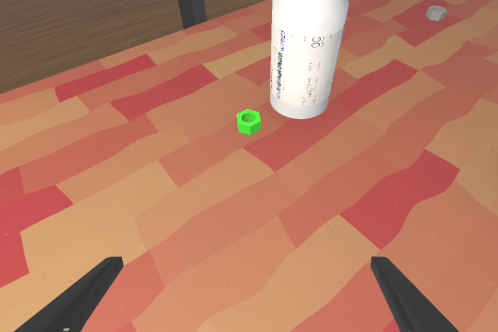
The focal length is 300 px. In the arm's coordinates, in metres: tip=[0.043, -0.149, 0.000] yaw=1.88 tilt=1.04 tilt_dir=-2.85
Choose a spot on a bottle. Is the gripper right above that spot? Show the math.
Bottle: pixel (308, 25)
Spot straight below the gripper: (250, 310)
Offset right in the picture ~ 0.037 m
Offset up in the picture ~ 0.158 m
Picture right, in the arm's axes = (cos(yaw), sin(yaw)) = (cos(1.88), sin(1.88)) = (-0.304, 0.953)
Picture up, in the arm's axes = (-sin(yaw), cos(yaw)) = (-0.953, -0.304)
Move = offset right * picture right + offset up * picture up = 0.037 * (-0.304, 0.953) + 0.158 * (-0.953, -0.304) = (-0.162, -0.013) m
Target = tip + move = (0.043, -0.149) + (-0.162, -0.013) = (-0.119, -0.162) m
Length of the move = sqrt((-0.162)**2 + (-0.013)**2) = 0.163 m
Lined up (within 0.02 m)? 0.163 >= 0.02, so no
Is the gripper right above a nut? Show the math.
Nut: pixel (249, 117)
Spot straight below the gripper: (250, 310)
Offset right in the picture ~ -0.006 m
Offset up in the picture ~ 0.154 m
Picture right, in the arm's axes = (cos(yaw), sin(yaw)) = (cos(1.88), sin(1.88)) = (-0.304, 0.953)
Picture up, in the arm's axes = (-sin(yaw), cos(yaw)) = (-0.953, -0.304)
Move = offset right * picture right + offset up * picture up = -0.006 * (-0.304, 0.953) + 0.154 * (-0.953, -0.304) = (-0.145, -0.053) m
Target = tip + move = (0.043, -0.149) + (-0.145, -0.053) = (-0.102, -0.202) m
Length of the move = sqrt((-0.145)**2 + (-0.053)**2) = 0.154 m
Lined up (within 0.02 m)? 0.154 >= 0.02, so no
